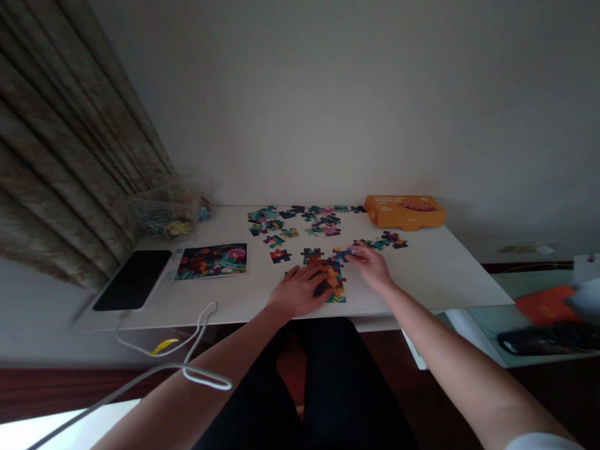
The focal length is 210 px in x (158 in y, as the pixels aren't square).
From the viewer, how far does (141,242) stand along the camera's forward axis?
1.875ft

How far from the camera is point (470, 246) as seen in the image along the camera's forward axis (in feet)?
3.586

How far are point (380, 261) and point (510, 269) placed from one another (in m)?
1.197

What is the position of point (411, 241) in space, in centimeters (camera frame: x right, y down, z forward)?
(33.2, 6.6, 58.5)

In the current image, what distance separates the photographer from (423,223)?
0.628 meters

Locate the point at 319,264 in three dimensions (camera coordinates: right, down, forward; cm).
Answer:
(5.2, 13.0, 51.1)

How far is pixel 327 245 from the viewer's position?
56.9cm

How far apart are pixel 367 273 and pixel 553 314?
71.6cm

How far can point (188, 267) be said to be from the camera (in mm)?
514

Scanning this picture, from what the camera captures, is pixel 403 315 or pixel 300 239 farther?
pixel 300 239

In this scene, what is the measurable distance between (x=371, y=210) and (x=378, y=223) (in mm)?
61

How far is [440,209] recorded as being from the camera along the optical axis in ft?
2.070

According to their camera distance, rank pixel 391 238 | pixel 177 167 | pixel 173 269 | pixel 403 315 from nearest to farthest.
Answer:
pixel 403 315 → pixel 173 269 → pixel 391 238 → pixel 177 167

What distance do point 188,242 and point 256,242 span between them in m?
0.175

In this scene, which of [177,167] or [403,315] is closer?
[403,315]

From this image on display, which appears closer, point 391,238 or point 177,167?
point 391,238

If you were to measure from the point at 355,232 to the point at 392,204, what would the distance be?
17.2cm

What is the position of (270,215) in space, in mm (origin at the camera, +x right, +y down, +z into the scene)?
(-90, -37, 668)

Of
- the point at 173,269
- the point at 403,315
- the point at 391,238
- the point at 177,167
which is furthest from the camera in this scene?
the point at 177,167

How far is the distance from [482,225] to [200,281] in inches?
55.34

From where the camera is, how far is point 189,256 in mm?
540

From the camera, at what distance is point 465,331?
620mm

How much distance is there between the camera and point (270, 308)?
388 mm
